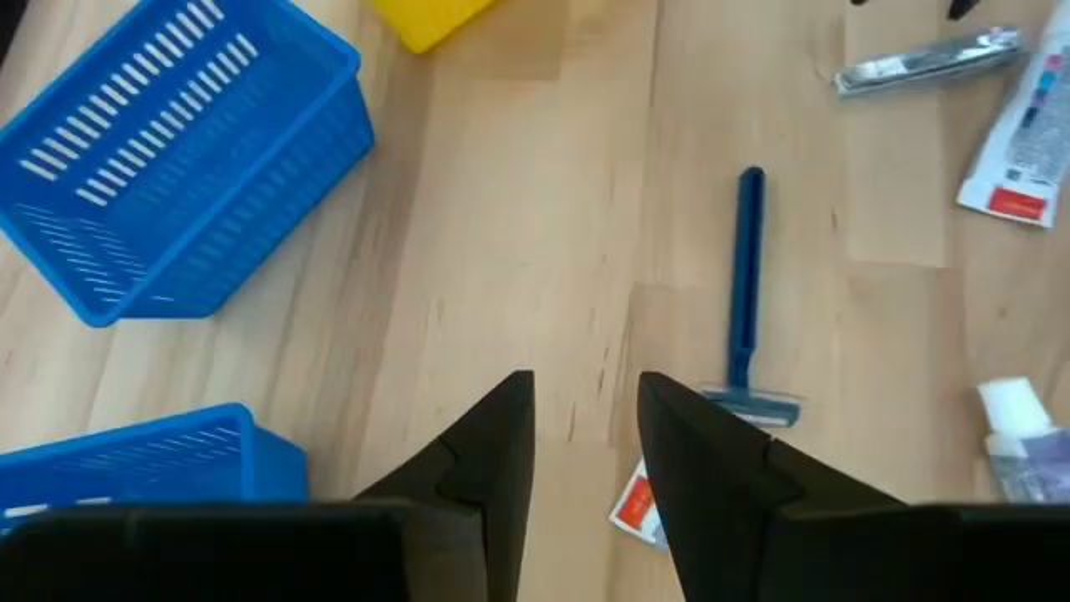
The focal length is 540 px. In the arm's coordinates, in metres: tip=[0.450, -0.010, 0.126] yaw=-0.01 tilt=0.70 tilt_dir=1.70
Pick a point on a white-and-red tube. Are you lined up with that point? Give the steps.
White-and-red tube: at (632, 504)
Where the gripper would land if lowered straight down: (601, 451)
Offset right in the image ≈ 0.012 m
Offset up in the image ≈ -0.021 m
Image right, in the arm's axes = (cos(yaw), sin(yaw)) = (cos(-0.01), sin(-0.01)) = (1.000, -0.010)
Image up, in the arm's axes = (-sin(yaw), cos(yaw)) = (0.010, 1.000)
Move = offset right · image right + offset up · image up = 0.012 · (1.000, -0.010) + (-0.021) · (0.010, 1.000) = (0.012, -0.021) m
Goal = tip + move = (0.450, -0.010) + (0.012, -0.021) = (0.462, -0.031) m
Length of the move = √(0.012² + (-0.021)²) = 0.024 m
Lined up (within 0.02 m)? 0.024 ≥ 0.02, so no
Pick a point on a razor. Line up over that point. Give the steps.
Razor: at (746, 283)
Where the gripper would land if lowered straight down: (601, 451)
Offset right in the image ≈ 0.066 m
Offset up in the image ≈ 0.069 m
Image right, in the arm's axes = (cos(yaw), sin(yaw)) = (cos(-0.01), sin(-0.01)) = (1.000, -0.010)
Image up, in the arm's axes = (-sin(yaw), cos(yaw)) = (0.010, 1.000)
Move = offset right · image right + offset up · image up = 0.066 · (1.000, -0.010) + 0.069 · (0.010, 1.000) = (0.067, 0.068) m
Goal = tip + move = (0.450, -0.010) + (0.067, 0.068) = (0.517, 0.058) m
Length of the move = √(0.067² + 0.068²) = 0.095 m
Lined up already (within 0.02 m)? 0.095 ≥ 0.02, so no
